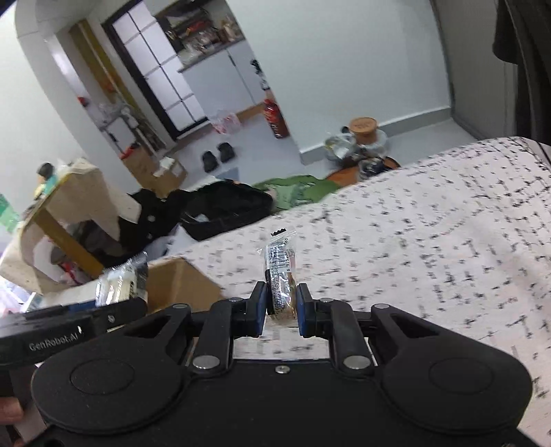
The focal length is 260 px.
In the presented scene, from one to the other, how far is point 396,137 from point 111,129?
260.5 centimetres

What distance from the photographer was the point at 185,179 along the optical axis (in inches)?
76.26

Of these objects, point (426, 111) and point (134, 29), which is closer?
point (426, 111)

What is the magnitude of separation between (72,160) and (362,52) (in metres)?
1.76

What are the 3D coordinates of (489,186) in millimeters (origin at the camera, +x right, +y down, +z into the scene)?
(276, -54, 257)

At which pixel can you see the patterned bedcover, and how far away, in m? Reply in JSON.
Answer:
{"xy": [430, 248], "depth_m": 0.256}

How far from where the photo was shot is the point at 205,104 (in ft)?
7.32

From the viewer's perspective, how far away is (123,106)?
2.33 meters

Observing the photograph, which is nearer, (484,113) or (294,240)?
(294,240)

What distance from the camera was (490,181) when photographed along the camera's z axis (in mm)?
259

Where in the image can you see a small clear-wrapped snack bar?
(281, 271)

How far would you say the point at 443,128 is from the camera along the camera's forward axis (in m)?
1.12

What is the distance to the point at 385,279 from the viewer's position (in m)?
0.26

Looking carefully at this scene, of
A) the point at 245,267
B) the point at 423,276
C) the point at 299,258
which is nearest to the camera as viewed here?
the point at 423,276

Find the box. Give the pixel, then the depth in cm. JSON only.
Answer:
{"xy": [182, 281], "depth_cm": 26.4}

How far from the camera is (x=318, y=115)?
122.8cm

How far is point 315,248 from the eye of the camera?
1.105ft

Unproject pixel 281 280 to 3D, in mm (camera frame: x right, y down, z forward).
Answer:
(0, 29, 135)

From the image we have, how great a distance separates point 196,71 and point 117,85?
1246 millimetres

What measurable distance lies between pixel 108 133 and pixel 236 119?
4.448ft
